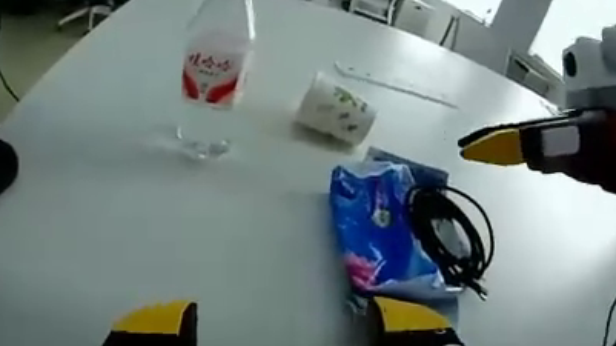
Q1. If a horizontal line swept up the image from its bottom edge, which would it touch first, the thin pale strip or the blue tissue pack?
A: the blue tissue pack B: the thin pale strip
A1. A

Q2. Suppose the image is mirrored top-to-bottom; is the blue tissue pack then positioned higher in it than the white paper cup?
A: no B: yes
A2. B

Q3. Moving straight at a fixed speed, which of the white paper cup or the thin pale strip would take the camera fewer seconds to touch?
A: the white paper cup B: the thin pale strip
A3. A

